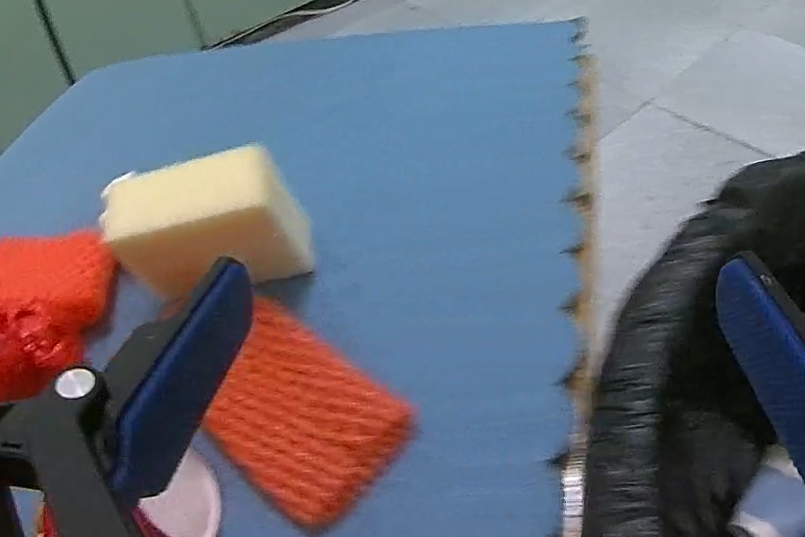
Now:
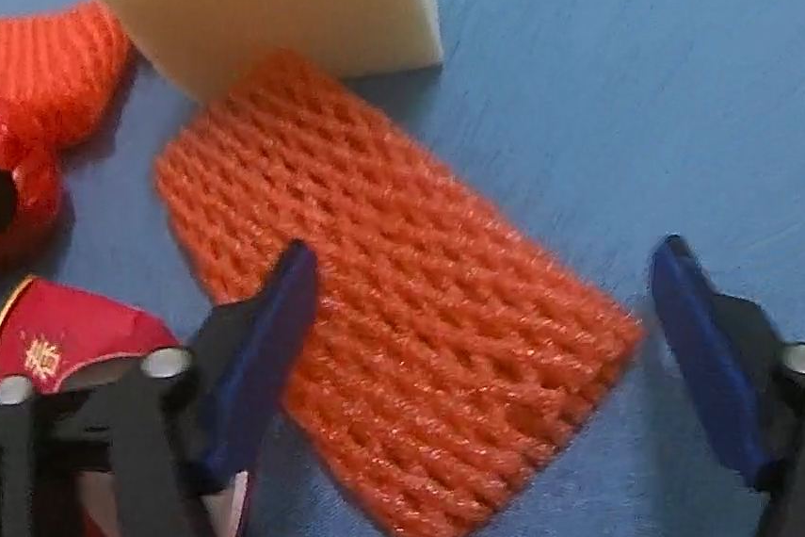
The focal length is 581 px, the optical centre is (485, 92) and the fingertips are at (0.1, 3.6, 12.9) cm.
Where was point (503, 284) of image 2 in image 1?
[340, 388]
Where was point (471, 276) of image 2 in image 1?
[324, 385]
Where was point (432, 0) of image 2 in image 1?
[304, 232]
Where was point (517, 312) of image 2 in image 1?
[347, 401]
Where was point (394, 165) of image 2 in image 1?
[283, 333]
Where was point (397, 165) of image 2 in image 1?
[285, 333]
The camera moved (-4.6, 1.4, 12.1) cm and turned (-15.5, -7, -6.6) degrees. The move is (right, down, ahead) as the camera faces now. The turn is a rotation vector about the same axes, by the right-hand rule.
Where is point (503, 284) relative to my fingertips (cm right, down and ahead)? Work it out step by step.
In image 1: (340, 388)
Lens distortion: too large to triangulate
Depth by eye ≈ 11.8 cm
Right of the camera ≈ 0.4 cm
Down from the camera ≈ 4.1 cm
Offset = (right, down, depth) − fingertips = (0.4, 4.1, 11.8) − (0.1, 3.6, 12.9) = (0.3, 0.5, -1.1) cm
Is that point where the fingertips would close? yes
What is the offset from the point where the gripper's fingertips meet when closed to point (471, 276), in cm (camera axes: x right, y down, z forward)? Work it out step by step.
In image 1: (324, 385)
Lens distortion: too large to triangulate
Depth by eye ≈ 12.0 cm
Right of the camera = (x − centre x) × depth ÷ focal length = (471 − 485) × 12.0 ÷ 581 = -0.3 cm
Down from the camera = (y − centre y) × depth ÷ focal length = (276 − 92) × 12.0 ÷ 581 = 3.8 cm
Offset = (right, down, depth) − fingertips = (-0.3, 3.8, 12.0) − (0.1, 3.6, 12.9) = (-0.4, 0.2, -0.9) cm
Is that point where the fingertips would close? yes
